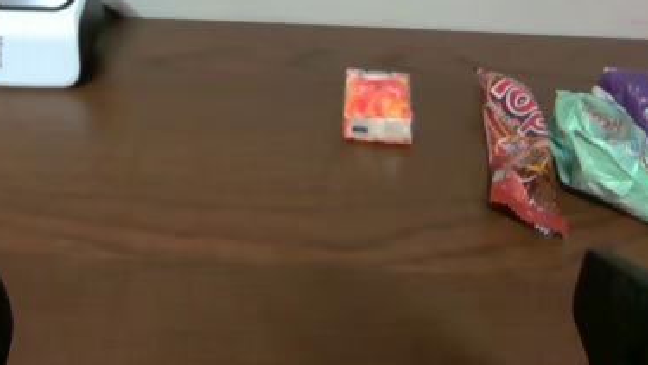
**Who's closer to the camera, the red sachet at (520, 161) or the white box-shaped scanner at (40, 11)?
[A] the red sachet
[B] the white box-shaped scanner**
[A]

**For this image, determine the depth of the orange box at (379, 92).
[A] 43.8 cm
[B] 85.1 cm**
[A]

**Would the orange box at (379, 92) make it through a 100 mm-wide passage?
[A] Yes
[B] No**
[A]

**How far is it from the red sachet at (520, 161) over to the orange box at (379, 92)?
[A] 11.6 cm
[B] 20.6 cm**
[A]

